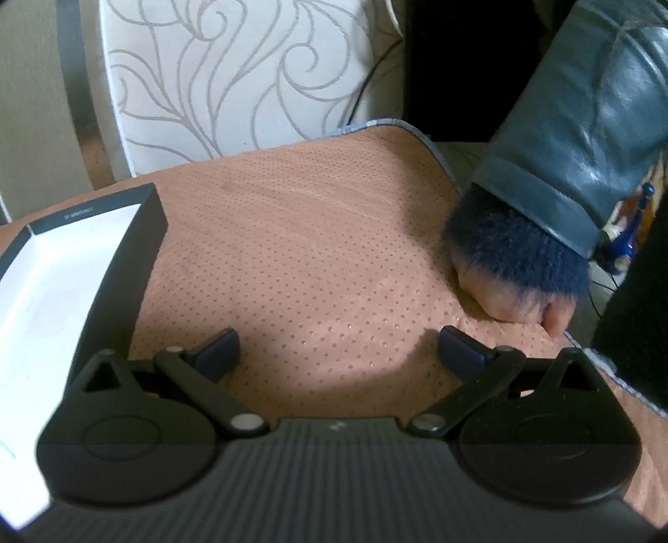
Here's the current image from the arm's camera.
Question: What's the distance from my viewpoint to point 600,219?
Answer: 12.7 cm

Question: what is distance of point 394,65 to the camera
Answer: 39.3 cm

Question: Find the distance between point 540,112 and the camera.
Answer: 13.3 cm

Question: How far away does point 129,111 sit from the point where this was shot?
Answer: 37.8 cm

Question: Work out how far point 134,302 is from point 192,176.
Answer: 21.1 cm

